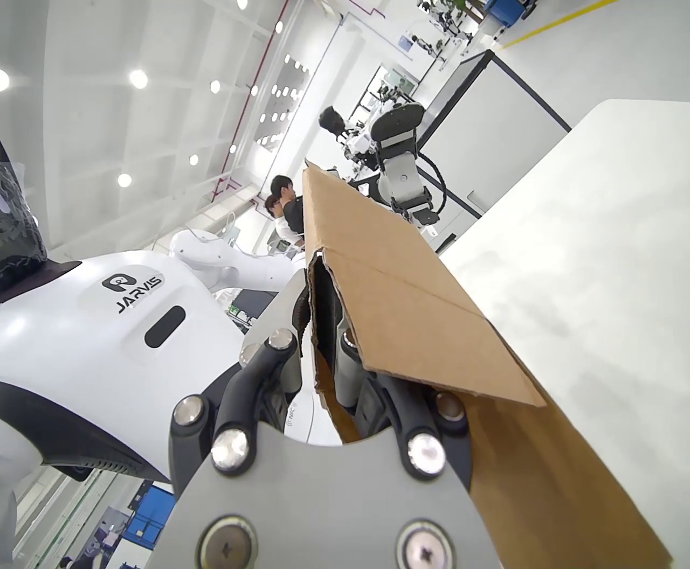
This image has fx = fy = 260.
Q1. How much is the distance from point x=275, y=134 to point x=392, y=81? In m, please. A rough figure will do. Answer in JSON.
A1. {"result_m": 3.0}

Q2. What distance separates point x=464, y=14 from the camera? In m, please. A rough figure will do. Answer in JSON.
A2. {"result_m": 4.2}

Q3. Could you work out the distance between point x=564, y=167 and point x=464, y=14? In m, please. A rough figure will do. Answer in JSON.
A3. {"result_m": 6.1}

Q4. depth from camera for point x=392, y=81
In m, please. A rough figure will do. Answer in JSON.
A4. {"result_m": 5.4}

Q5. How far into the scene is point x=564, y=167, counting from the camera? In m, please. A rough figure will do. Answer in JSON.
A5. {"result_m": 0.5}

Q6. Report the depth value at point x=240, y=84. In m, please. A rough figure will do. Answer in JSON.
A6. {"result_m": 5.3}

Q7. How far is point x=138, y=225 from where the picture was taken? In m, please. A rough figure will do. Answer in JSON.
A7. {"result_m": 4.8}

